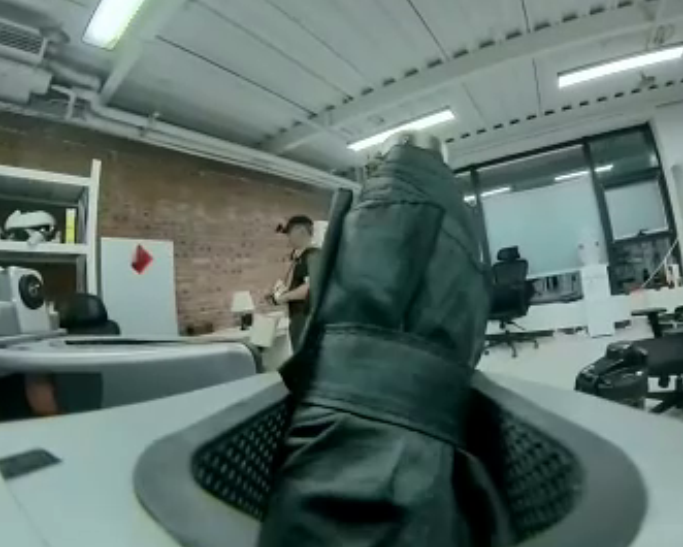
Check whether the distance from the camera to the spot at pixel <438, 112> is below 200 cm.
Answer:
Nope.
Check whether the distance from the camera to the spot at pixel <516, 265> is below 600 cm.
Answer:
Yep.
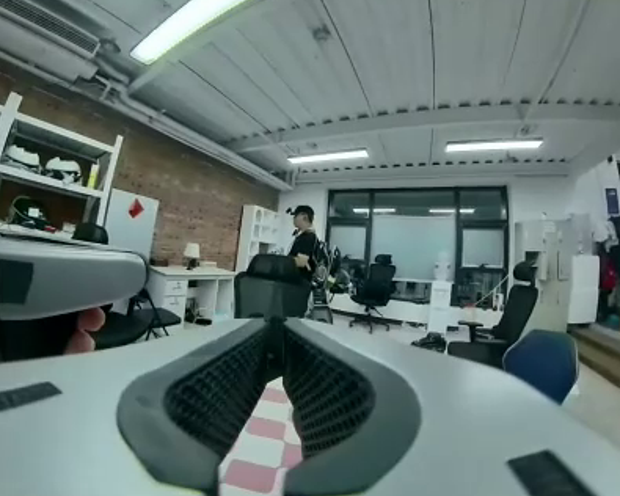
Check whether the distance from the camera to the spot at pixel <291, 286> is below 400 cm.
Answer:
Yep.
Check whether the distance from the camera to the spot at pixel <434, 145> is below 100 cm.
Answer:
Nope.
